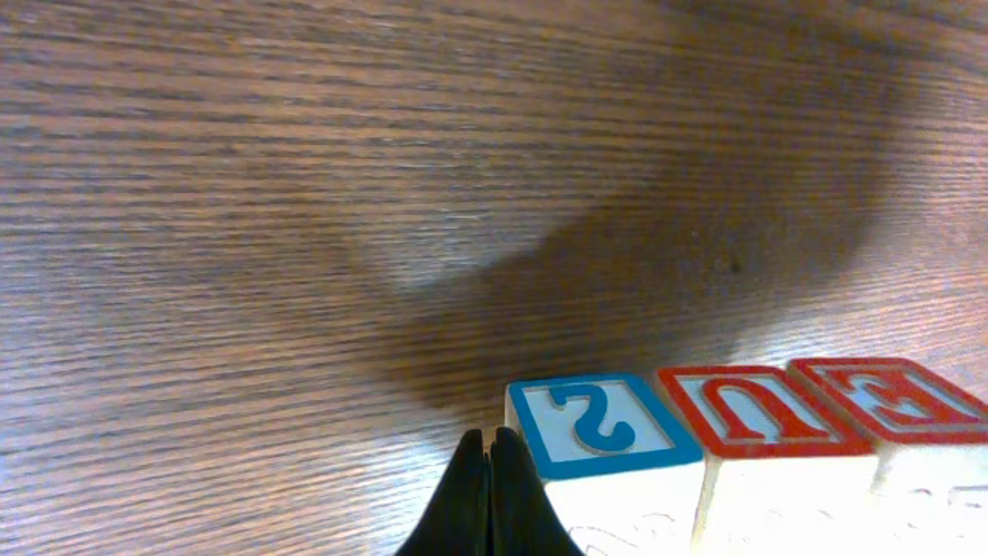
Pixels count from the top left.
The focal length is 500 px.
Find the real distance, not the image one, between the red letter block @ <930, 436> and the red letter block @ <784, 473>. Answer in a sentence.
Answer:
The real-world distance between the red letter block @ <930, 436> and the red letter block @ <784, 473> is approximately 2.8 centimetres.
